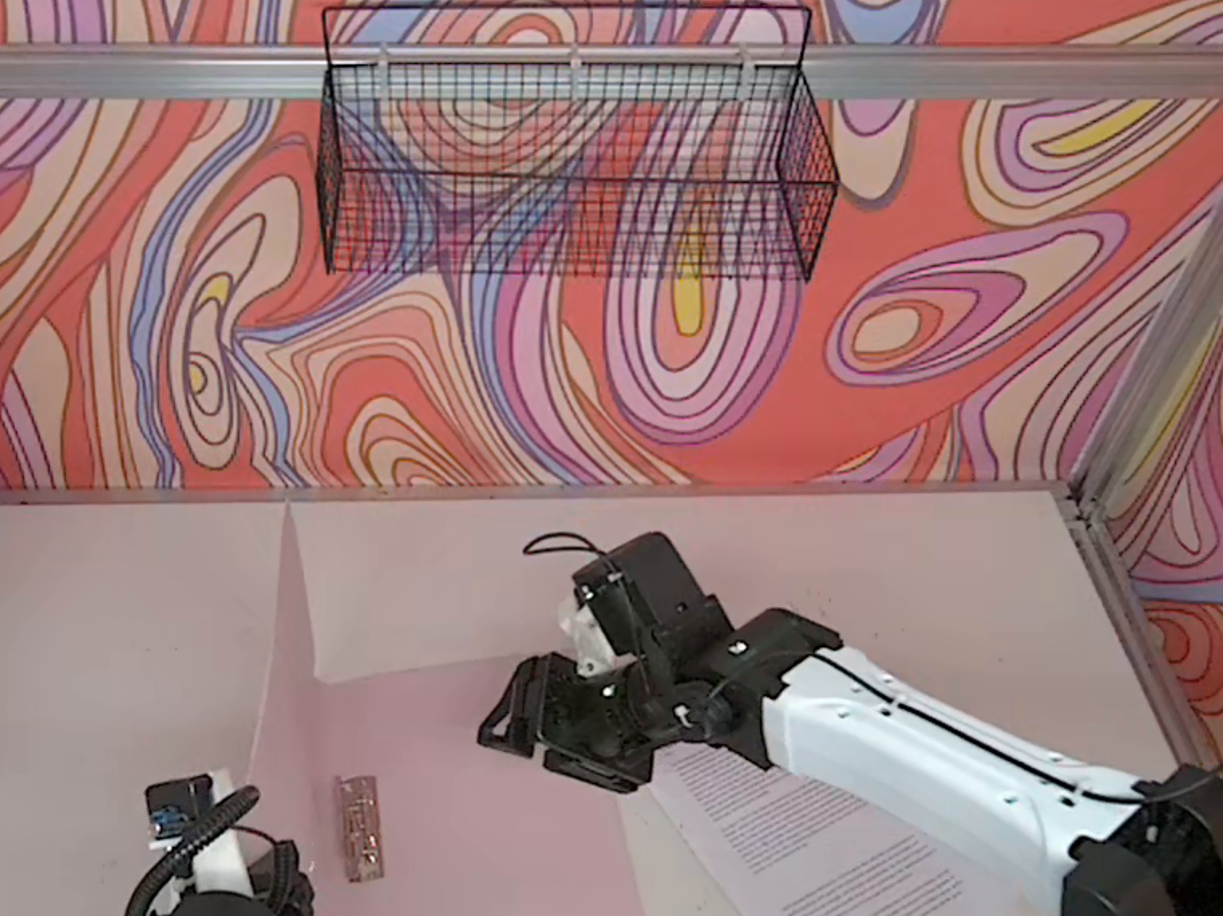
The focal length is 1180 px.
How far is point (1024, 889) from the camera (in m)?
0.534
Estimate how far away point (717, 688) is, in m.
0.650
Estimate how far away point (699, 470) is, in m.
1.270
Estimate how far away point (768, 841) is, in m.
0.978
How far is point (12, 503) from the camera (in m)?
1.258
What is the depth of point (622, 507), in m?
1.269
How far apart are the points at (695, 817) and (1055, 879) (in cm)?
49.1
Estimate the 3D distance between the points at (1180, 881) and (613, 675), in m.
0.336
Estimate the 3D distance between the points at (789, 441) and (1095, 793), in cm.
77.4
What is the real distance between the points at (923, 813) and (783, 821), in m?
0.423
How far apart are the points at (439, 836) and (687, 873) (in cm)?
20.4
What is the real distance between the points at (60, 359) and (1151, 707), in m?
1.080
